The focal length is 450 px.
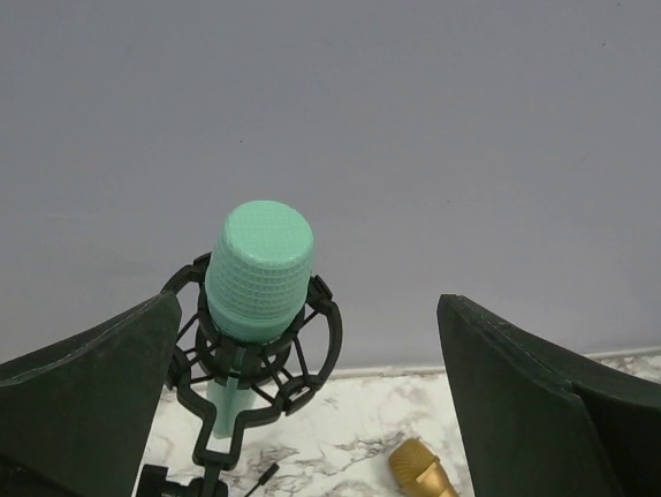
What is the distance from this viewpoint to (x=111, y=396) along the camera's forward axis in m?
0.103

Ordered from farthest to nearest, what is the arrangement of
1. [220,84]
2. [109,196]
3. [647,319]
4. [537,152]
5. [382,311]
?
[647,319], [382,311], [537,152], [109,196], [220,84]

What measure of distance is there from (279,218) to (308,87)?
0.092m

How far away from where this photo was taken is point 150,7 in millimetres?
192

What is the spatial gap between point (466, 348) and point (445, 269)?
0.297 meters

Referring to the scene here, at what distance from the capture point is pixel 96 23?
0.632ft

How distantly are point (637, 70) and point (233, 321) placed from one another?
0.280m

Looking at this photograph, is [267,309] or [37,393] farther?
[267,309]

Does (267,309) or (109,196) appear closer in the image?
(267,309)

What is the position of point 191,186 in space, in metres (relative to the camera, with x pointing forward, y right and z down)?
(0.275, -0.085, -0.038)

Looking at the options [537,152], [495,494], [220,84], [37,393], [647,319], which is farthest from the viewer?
[647,319]

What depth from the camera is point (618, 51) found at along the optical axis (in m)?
0.259

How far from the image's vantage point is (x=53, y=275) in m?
0.312

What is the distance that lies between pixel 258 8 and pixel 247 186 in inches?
4.30

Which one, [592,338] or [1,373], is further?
[592,338]

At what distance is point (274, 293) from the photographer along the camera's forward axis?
18.2 centimetres

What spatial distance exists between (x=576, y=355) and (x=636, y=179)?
33.6 centimetres

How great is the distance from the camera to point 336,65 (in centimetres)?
23.1

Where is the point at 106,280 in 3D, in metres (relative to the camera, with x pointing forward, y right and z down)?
(0.329, -0.164, 0.024)

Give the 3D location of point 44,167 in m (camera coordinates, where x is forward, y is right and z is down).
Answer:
(0.244, -0.156, -0.044)

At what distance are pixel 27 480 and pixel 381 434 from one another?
1.525ft

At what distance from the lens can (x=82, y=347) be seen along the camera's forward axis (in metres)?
0.098

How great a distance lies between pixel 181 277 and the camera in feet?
0.762
